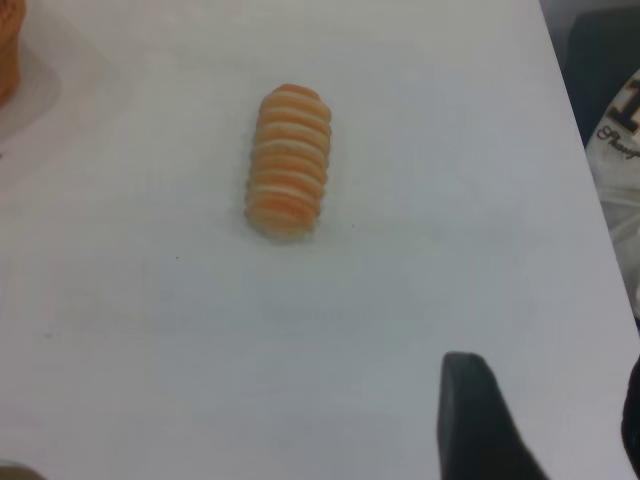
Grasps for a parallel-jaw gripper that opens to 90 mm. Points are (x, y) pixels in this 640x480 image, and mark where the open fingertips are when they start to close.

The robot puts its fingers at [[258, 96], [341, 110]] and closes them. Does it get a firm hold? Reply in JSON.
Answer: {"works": false, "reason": "slips"}

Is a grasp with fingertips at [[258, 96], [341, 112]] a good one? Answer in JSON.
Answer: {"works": false, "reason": "slips"}

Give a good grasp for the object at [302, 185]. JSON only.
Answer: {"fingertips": [[238, 159], [338, 171]]}

